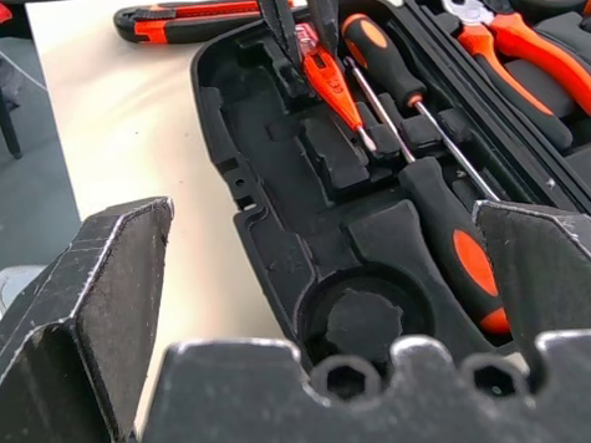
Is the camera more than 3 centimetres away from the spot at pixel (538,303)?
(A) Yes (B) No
A
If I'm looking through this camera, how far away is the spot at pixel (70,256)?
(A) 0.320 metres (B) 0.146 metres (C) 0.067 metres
C
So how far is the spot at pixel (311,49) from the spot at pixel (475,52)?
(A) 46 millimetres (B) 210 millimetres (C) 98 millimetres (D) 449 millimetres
C
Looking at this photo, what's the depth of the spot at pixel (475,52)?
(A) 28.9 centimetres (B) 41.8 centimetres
A
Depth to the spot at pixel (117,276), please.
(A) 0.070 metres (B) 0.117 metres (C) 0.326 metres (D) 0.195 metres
A
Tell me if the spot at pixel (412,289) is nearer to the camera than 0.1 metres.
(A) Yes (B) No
B
